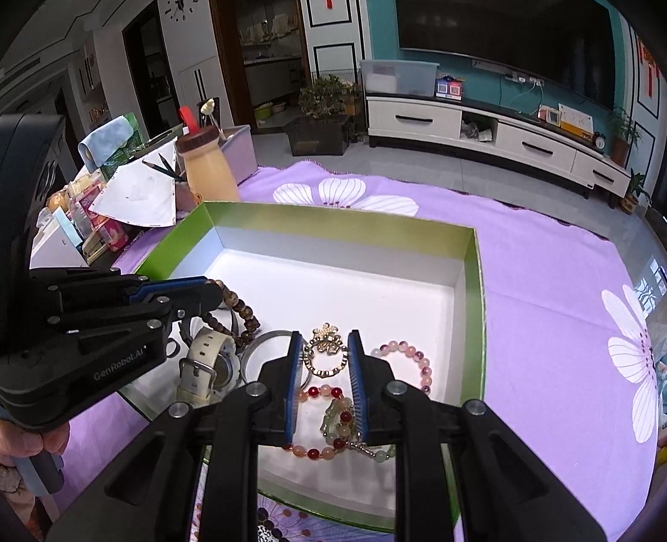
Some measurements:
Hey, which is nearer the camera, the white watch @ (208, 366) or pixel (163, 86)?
The white watch @ (208, 366)
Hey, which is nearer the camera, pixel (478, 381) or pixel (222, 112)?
Pixel (478, 381)
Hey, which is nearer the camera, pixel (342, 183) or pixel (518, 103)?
Pixel (342, 183)
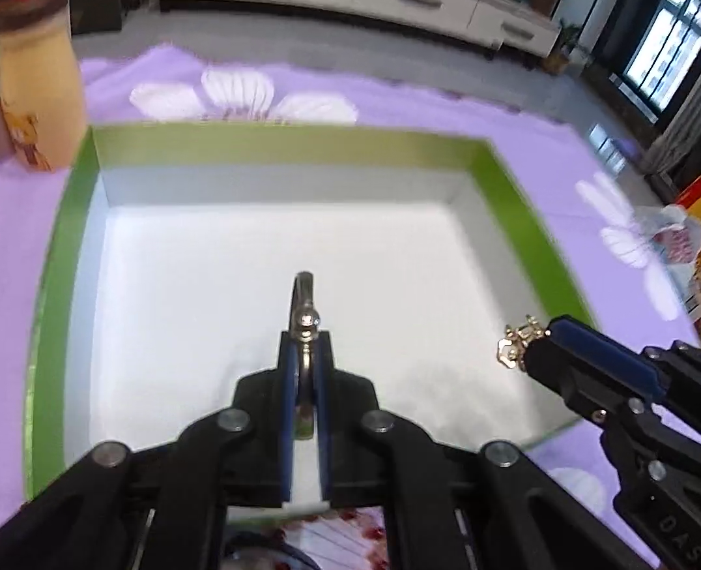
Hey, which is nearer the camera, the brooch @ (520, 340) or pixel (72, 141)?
The brooch @ (520, 340)
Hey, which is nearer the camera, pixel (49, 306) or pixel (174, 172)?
Pixel (49, 306)
